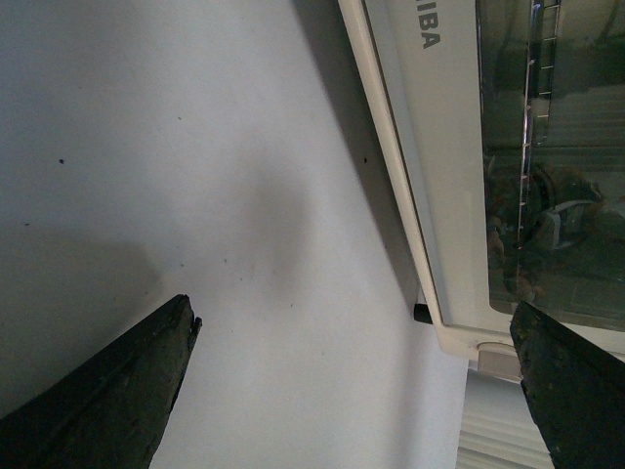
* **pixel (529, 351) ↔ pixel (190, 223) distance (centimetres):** 9.5
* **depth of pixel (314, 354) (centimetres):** 19.4
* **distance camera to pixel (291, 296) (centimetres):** 17.0
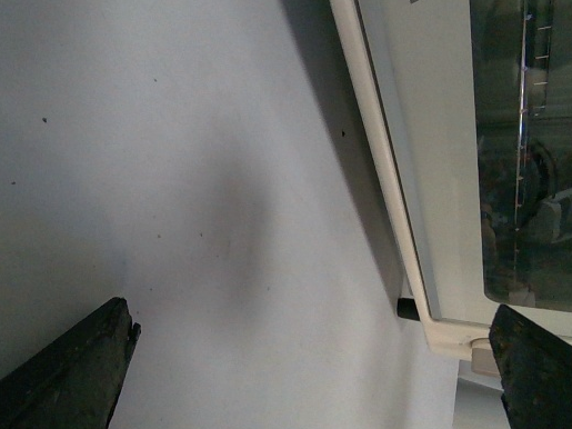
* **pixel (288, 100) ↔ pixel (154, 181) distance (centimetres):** 9.2
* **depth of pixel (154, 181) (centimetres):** 11.5
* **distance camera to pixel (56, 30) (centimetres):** 9.0
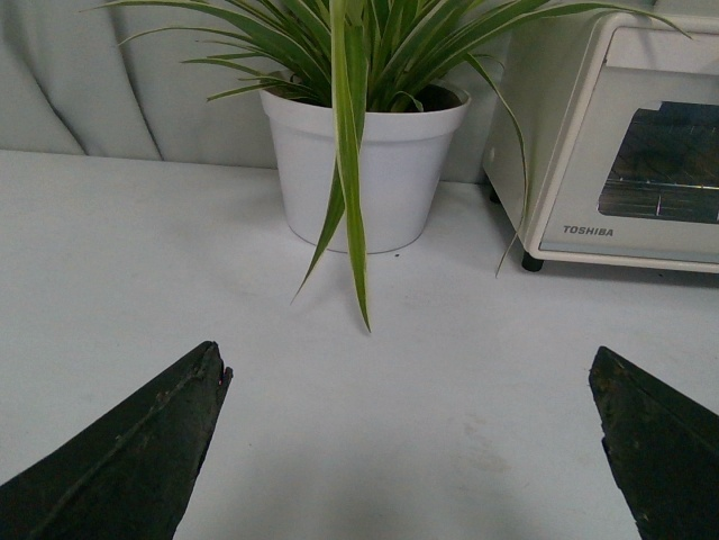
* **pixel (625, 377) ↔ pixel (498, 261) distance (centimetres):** 34.2
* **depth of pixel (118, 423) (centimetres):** 7.1
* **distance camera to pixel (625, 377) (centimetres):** 8.6
